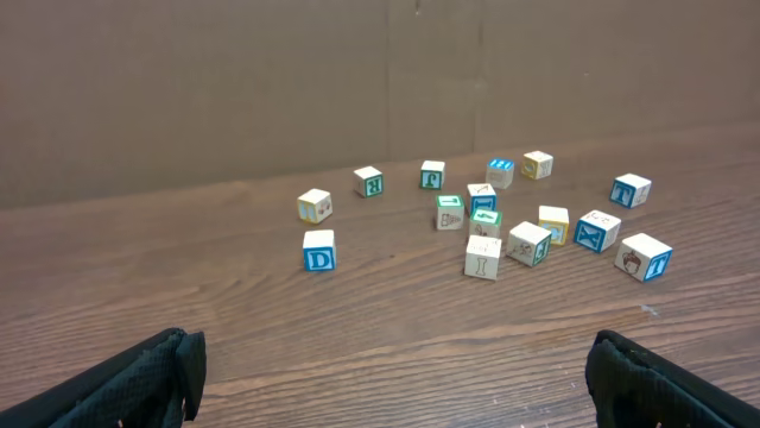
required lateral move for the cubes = right
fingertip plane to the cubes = 0.238 meters
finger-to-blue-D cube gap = 0.299 meters
